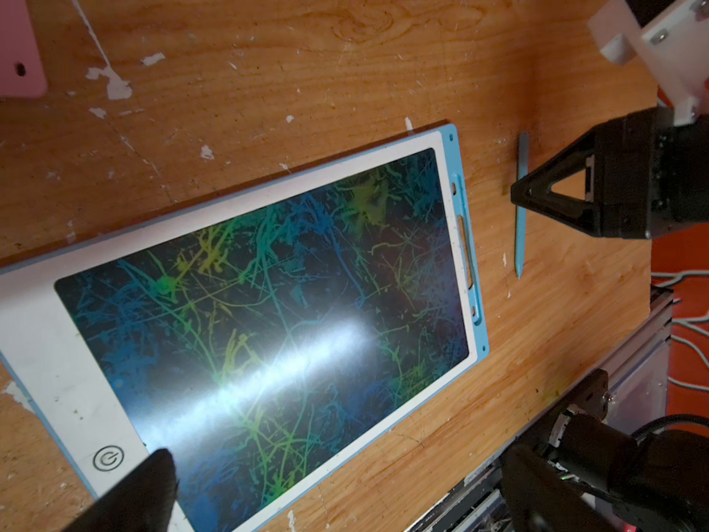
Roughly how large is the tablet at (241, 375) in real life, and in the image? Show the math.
Actual size ≈ 29.3 cm
Opposite edges: (54, 437), (480, 297)
Size in the image = √((480 − 54)² + (437 − 297)²) = 448 px
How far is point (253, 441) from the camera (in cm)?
20.2
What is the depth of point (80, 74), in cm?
14.1
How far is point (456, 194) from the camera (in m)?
0.253
